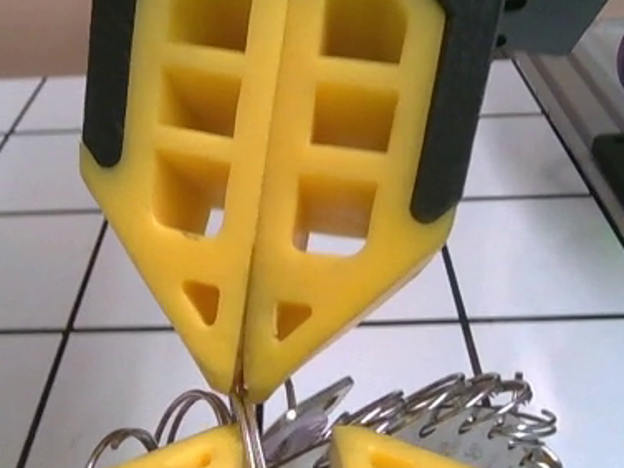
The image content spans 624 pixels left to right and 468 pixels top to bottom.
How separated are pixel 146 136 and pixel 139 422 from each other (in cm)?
23.0

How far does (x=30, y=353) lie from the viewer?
319 millimetres

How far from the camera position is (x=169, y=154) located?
0.286 ft

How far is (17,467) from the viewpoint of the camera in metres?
0.271

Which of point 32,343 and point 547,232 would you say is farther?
point 547,232

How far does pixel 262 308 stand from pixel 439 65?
0.128ft

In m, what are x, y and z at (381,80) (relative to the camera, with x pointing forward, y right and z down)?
(0.083, 0.009, -0.019)

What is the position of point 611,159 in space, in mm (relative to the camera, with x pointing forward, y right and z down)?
(421, 190, -47)

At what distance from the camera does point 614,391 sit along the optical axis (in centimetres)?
29.7

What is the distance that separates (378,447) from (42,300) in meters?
0.305

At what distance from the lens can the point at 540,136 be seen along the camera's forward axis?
0.461 m

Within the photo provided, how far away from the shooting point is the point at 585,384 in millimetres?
299

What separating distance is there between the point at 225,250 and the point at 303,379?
0.227 m

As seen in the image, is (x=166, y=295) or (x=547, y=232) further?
(x=547, y=232)

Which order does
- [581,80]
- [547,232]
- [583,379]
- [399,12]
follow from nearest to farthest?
[399,12] < [583,379] < [547,232] < [581,80]

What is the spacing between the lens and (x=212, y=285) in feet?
0.291

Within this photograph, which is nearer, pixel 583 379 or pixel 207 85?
pixel 207 85

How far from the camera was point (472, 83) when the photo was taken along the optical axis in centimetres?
8.2

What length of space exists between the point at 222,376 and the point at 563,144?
41.8cm

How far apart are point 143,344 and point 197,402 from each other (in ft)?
0.157

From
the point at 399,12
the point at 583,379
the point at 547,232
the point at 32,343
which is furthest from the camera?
the point at 547,232

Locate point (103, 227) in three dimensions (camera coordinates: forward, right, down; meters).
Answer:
(0.394, -0.127, -0.004)

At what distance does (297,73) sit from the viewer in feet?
0.274
